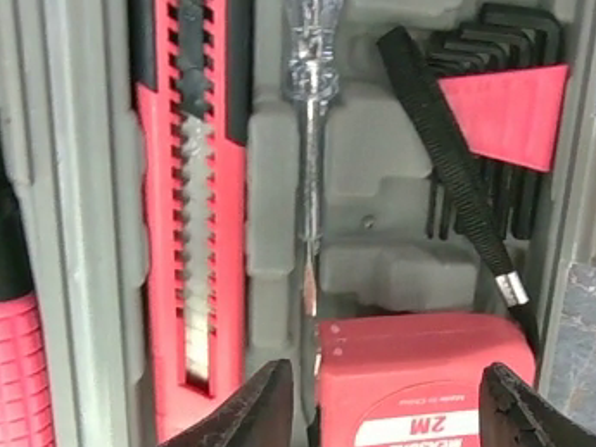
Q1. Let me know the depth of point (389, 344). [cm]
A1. 17.1cm

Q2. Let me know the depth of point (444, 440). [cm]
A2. 17.4cm

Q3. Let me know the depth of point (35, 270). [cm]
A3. 16.1cm

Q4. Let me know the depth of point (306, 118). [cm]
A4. 16.9cm

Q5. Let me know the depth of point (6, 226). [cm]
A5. 16.0cm

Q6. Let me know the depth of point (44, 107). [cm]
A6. 15.2cm

